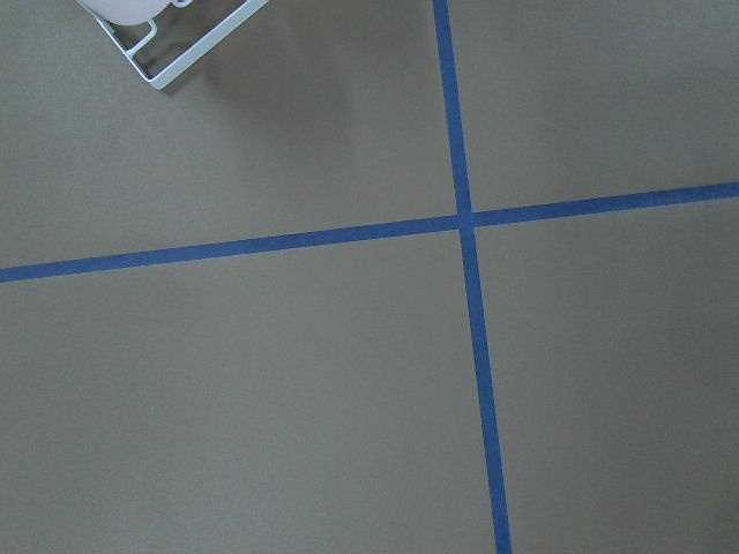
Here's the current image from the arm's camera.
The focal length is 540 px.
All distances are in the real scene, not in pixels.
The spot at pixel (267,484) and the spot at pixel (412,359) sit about 13.1 cm from each other.
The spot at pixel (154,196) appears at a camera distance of 38.1 cm.
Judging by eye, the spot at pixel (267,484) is 36.6 cm from the camera.
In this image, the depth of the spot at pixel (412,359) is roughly 36.1 cm.
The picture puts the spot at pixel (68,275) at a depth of 38.5 cm.
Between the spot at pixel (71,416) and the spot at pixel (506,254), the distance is 32.4 cm.
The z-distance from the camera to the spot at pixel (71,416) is 38.0 cm.
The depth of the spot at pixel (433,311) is 36.1 cm.
